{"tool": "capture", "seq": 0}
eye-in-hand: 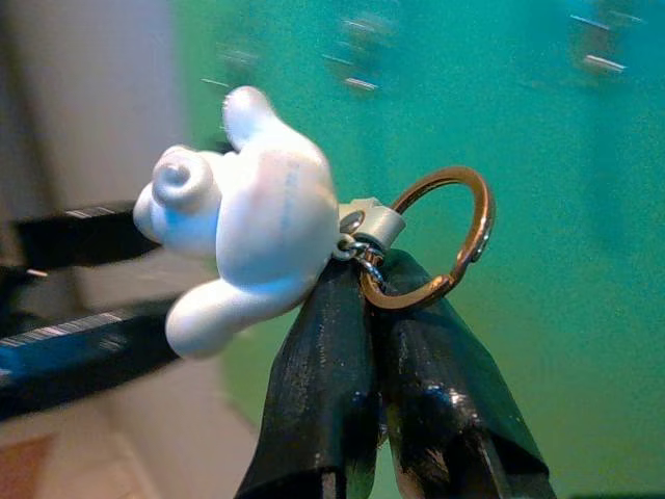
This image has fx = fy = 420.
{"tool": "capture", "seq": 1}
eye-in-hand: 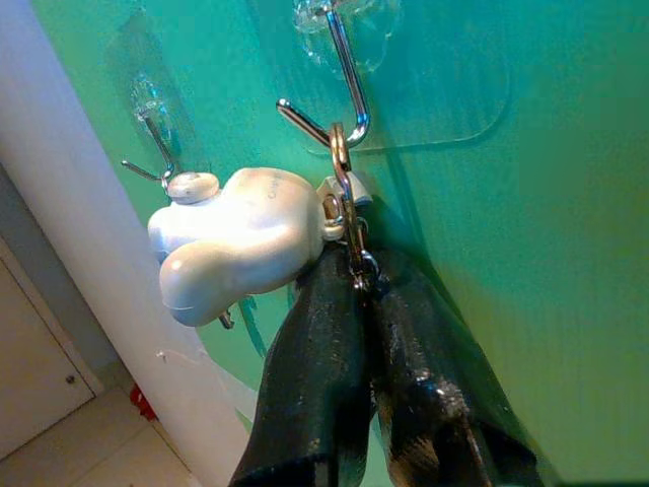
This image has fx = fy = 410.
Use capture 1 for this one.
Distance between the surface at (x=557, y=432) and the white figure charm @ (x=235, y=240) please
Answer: Approx. 9.0 centimetres
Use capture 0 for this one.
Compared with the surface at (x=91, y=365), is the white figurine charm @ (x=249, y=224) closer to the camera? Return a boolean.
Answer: True
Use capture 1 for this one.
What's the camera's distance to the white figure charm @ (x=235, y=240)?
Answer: Approx. 8.3 centimetres
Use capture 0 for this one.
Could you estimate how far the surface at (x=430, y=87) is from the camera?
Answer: Approx. 20.9 centimetres
